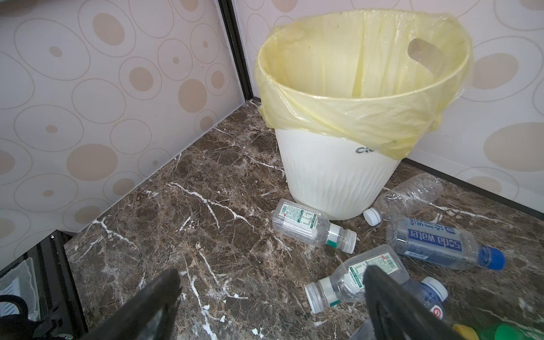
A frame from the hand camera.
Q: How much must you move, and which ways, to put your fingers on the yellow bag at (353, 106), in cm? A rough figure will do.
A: right 8 cm, then up 5 cm, then forward 13 cm
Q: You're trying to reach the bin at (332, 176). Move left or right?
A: right
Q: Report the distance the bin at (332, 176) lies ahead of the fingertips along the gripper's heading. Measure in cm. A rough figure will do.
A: approx. 20 cm
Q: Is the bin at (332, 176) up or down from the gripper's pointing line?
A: down
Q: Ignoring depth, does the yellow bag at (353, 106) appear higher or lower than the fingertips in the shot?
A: higher
